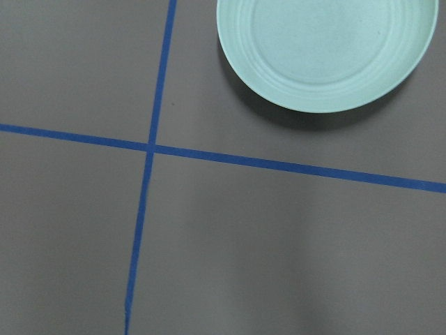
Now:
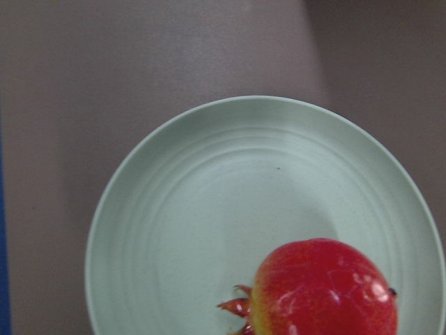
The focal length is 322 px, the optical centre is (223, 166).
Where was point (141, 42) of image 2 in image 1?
out of view
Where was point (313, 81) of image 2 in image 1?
out of view
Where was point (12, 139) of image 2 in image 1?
out of view
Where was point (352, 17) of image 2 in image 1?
out of view
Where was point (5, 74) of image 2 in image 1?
out of view
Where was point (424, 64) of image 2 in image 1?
out of view
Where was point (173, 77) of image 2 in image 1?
out of view
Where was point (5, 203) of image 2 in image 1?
out of view
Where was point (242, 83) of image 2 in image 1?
out of view
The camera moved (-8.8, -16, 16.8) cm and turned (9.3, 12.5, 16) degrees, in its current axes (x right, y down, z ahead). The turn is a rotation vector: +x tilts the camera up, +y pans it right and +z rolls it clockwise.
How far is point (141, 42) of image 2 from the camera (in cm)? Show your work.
Match in image 1: out of view, so can't triangulate
Depth by eye ≈ 26.5 cm
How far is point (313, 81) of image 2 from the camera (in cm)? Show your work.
Match in image 1: out of view, so can't triangulate
Depth by eye ≈ 25.5 cm
